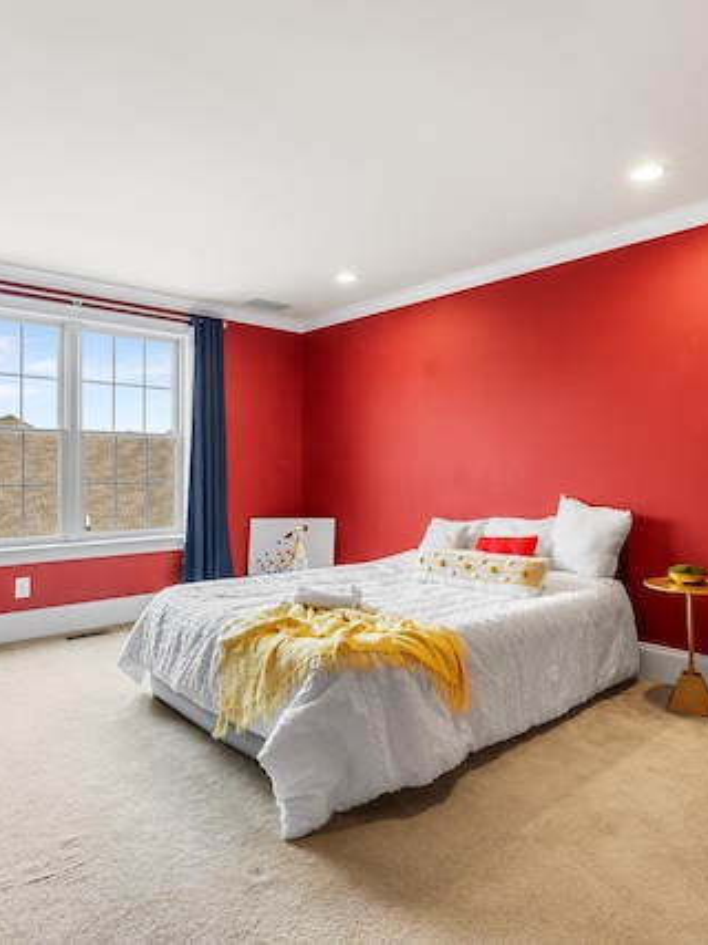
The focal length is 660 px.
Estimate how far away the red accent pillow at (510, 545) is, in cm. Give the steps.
Opposite edges: (475, 545), (537, 545)
Physical span: about 36.0 cm
Span in the image = 537 - 475 = 62 px
Distance = focal length * physical span / span in the image = 660 * 36.0 / 62 = 383.2 cm
